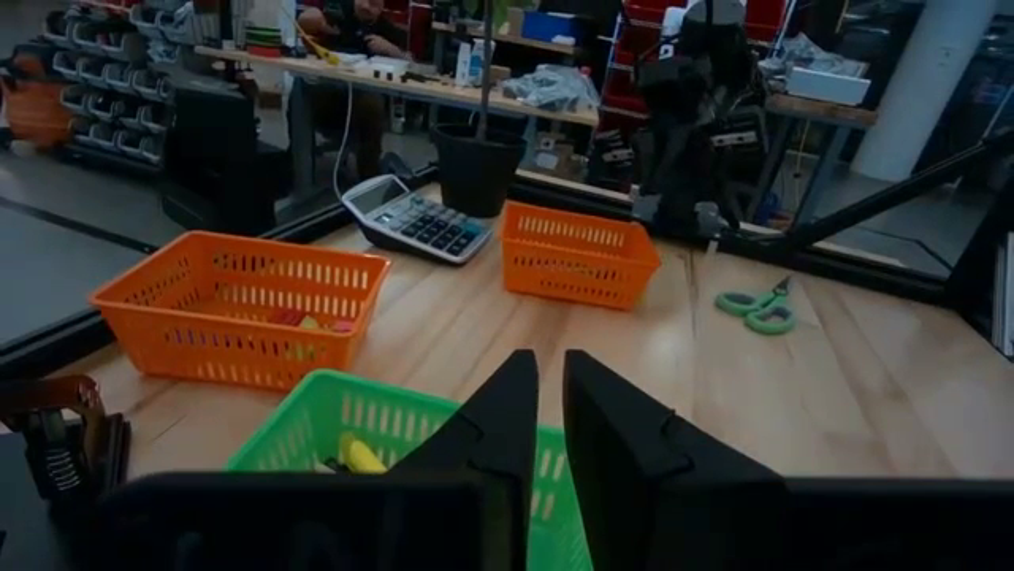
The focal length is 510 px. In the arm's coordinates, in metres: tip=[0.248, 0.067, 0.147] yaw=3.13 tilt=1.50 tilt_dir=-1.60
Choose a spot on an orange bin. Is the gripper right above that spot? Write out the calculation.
Orange bin: pixel (213, 292)
Spot straight below the gripper: below the picture
Offset right in the picture ≈ -0.217 m
Offset up in the picture ≈ 0.261 m
Picture right, in the arm's axes = (cos(yaw), sin(yaw)) = (cos(3.13), sin(3.13)) = (-1.000, 0.012)
Picture up, in the arm's axes = (-sin(yaw), cos(yaw)) = (-0.012, -1.000)
Move = offset right × picture right + offset up × picture up = -0.217 × (-1.000, 0.012) + 0.261 × (-0.012, -1.000) = (0.214, -0.264) m
Target = tip + move = (0.248, 0.067) + (0.214, -0.264) = (0.462, -0.197) m
Length of the move = √(0.214² + (-0.264)²) = 0.340 m
Lined up (within 0.02 m)? 0.340 ≥ 0.02, so no
